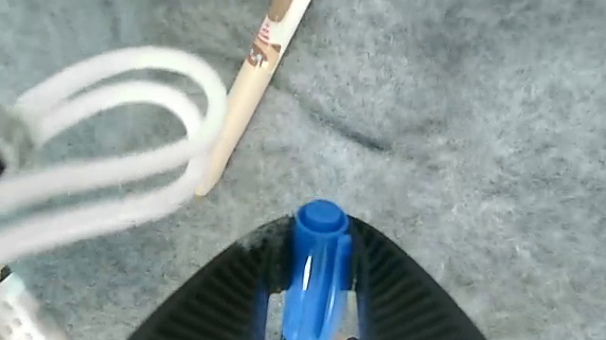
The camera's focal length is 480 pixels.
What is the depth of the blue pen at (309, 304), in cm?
13.0
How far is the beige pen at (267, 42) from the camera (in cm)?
16.0
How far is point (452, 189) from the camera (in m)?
0.205
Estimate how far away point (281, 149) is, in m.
0.196
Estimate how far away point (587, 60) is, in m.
0.181
